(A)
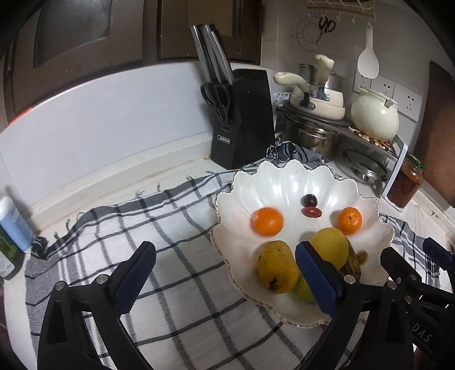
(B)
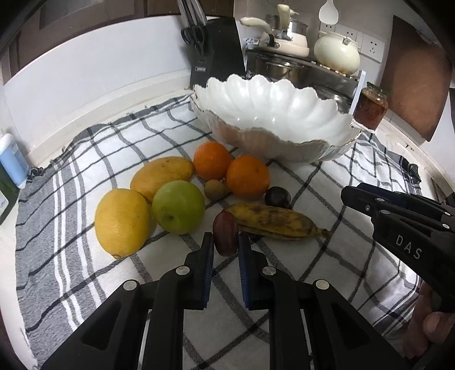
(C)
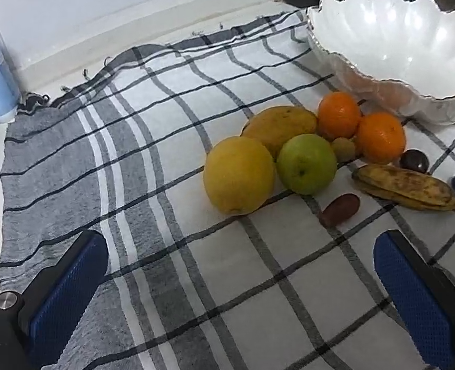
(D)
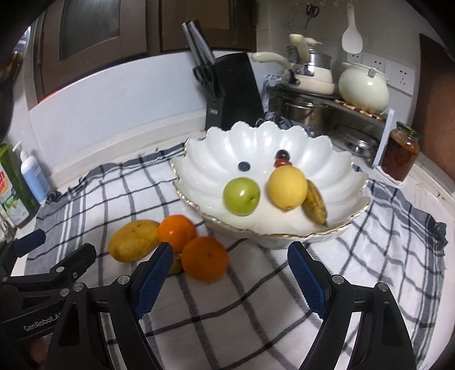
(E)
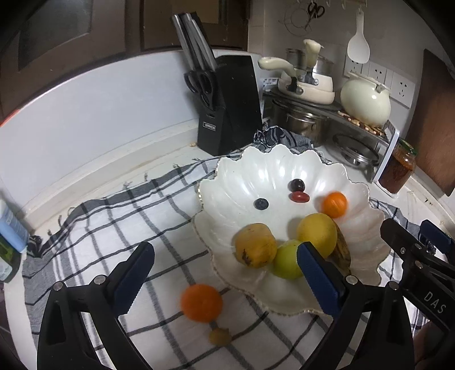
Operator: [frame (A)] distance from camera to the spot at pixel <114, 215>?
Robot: 0.279 metres.
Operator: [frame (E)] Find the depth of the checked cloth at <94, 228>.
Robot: 0.242 metres.
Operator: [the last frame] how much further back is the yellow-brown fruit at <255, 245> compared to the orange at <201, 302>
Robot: 0.042 metres.
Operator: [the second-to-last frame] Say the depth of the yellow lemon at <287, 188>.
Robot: 0.211 metres.
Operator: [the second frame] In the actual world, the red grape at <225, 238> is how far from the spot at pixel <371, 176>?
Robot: 0.300 metres.
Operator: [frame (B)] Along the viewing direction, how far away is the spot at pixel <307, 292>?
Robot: 0.063 metres.
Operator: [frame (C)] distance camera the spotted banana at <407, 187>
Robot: 0.229 metres.
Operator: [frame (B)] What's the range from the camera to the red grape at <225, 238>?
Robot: 0.113 metres.
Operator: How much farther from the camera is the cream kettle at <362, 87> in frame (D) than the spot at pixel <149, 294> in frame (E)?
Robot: 0.102 metres.
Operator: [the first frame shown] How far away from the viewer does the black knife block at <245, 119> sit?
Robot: 0.338 metres.
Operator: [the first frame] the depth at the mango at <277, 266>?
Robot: 0.178 metres.
